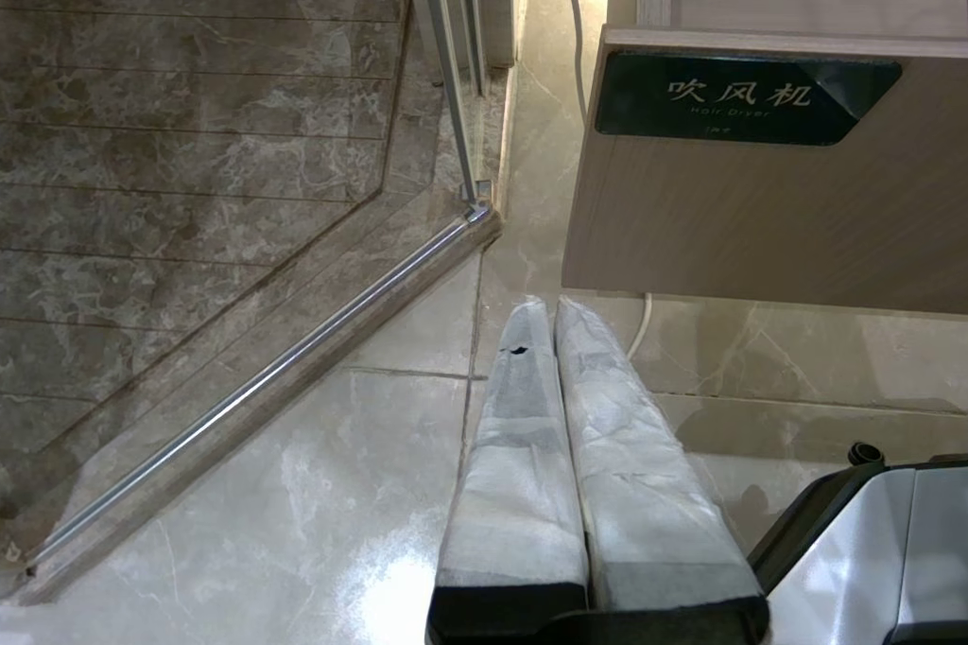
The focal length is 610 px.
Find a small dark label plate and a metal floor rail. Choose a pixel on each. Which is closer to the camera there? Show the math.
Small dark label plate: at (743, 97), depth ~ 22.0 cm
Metal floor rail: at (290, 363), depth ~ 61.0 cm
Comparison: 22.0 < 61.0
Answer: small dark label plate
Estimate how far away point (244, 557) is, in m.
0.602
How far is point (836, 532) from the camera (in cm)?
36.6
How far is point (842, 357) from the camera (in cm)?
63.2
